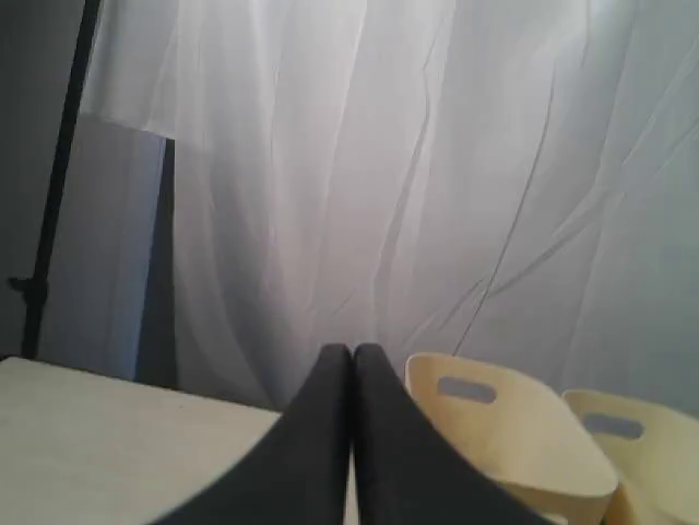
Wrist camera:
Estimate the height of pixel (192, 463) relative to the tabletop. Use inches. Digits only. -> 0.0
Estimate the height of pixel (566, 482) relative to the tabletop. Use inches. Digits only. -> 3.7
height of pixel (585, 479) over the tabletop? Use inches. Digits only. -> 4.6
